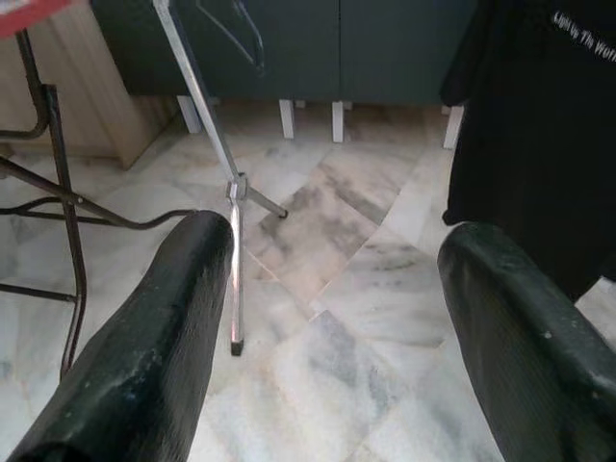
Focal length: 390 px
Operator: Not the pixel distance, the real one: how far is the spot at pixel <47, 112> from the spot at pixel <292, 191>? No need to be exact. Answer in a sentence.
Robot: The direct distance between the spot at pixel <47, 112> and the spot at pixel <292, 191> works out to 68 cm.
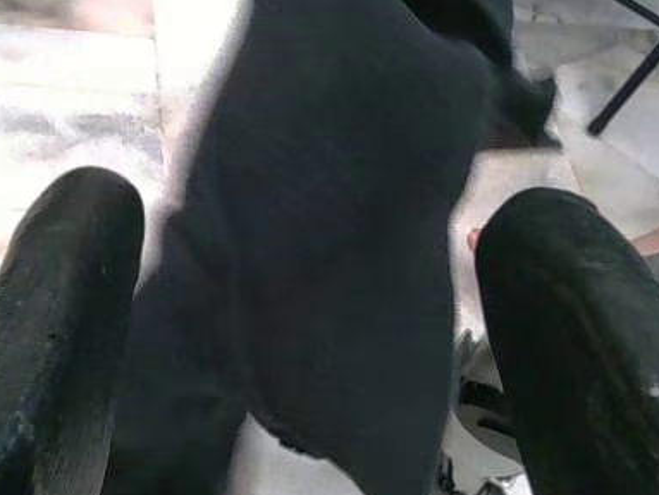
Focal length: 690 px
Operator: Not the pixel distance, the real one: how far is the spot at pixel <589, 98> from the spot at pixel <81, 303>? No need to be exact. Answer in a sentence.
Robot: The direct distance between the spot at pixel <589, 98> and the spot at pixel <81, 303> works out to 123 cm.
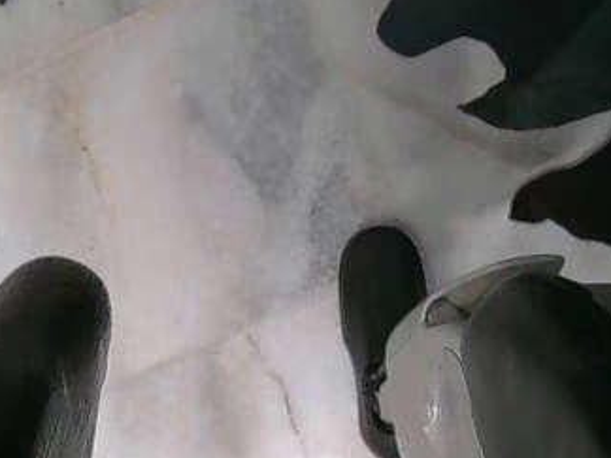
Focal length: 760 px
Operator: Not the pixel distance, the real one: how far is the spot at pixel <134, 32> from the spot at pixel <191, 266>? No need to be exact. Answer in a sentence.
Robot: The direct distance between the spot at pixel <134, 32> and the spot at pixel <191, 266> works out to 19 cm.
